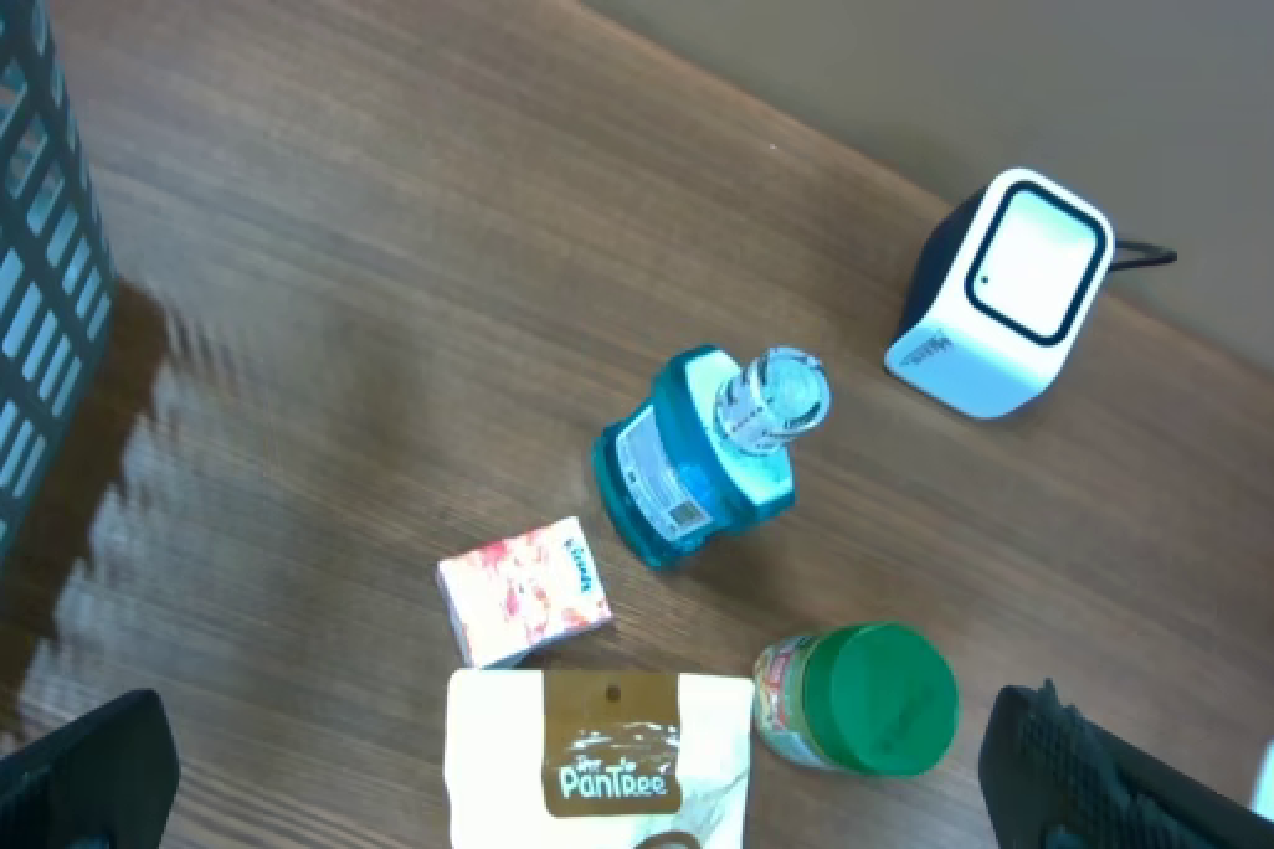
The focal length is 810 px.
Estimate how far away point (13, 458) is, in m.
0.301
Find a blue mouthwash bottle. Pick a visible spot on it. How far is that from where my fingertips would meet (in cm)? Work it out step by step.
Where the fingertips would meet: at (574, 733), depth ≈ 9.5 cm
Blue mouthwash bottle: at (689, 458), depth ≈ 32.6 cm
Ahead = object depth - fingertip depth = 32.6 - 9.5 = 23.1 cm
Right of the fingertips ≈ 4.4 cm
Down from the fingertips ≈ -3.0 cm
Straight-line distance = √(ahead² + right² + down²) = √(23.1² + 4.4² + (-3.0)²) = 23.7 cm
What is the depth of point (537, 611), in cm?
37.8
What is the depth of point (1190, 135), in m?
0.477
